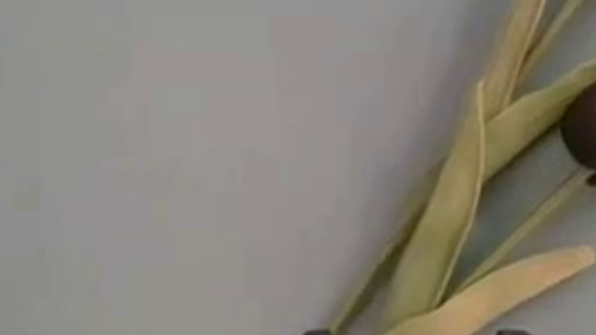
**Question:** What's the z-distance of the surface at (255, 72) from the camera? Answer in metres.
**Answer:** 0.269m from the camera.

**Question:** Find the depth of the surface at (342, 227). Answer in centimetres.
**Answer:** That's 24.2cm.

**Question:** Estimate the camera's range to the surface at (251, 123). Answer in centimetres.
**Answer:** Roughly 26.5cm from the viewpoint.

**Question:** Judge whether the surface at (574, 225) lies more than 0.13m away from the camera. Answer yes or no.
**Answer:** Yes

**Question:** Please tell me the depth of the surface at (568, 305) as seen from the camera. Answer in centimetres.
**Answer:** Its depth is about 21.0cm.

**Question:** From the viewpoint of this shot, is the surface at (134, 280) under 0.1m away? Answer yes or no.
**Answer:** No

